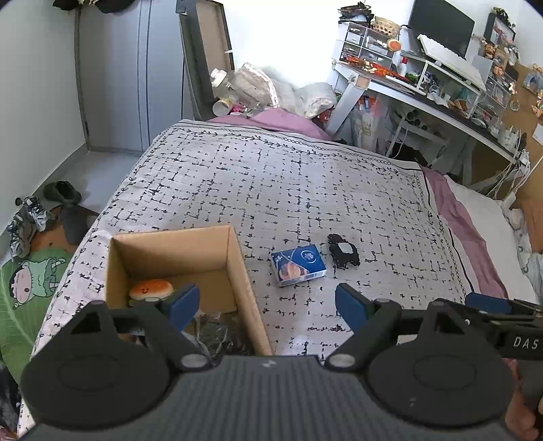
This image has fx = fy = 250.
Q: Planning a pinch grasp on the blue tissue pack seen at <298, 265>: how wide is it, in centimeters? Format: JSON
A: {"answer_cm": 7.6}
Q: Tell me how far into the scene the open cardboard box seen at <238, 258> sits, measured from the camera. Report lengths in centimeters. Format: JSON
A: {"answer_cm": 27.9}
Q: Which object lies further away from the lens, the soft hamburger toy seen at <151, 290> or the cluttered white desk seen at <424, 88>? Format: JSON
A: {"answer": "cluttered white desk"}
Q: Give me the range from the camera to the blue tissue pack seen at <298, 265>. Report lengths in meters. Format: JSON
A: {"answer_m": 0.365}
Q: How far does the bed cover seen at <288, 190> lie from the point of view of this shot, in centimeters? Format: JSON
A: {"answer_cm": 52.9}
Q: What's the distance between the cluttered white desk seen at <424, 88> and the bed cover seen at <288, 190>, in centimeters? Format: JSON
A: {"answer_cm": 81.4}
